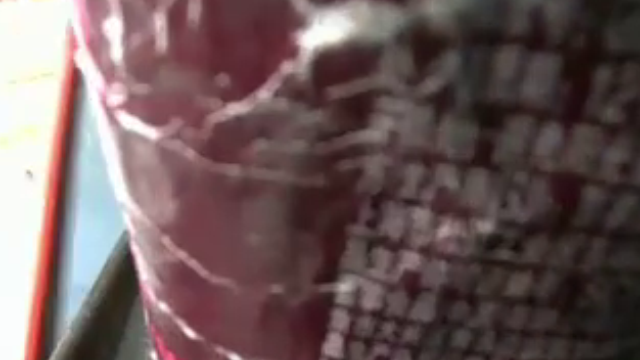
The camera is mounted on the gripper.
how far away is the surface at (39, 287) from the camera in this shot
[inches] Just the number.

9.4

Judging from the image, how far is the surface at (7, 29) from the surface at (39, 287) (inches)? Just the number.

22.9

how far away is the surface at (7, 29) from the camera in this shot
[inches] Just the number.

28.5

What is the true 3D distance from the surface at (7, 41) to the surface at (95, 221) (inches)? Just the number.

22.3

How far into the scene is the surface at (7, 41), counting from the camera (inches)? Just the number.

28.8

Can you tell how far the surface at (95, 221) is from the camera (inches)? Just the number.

10.1

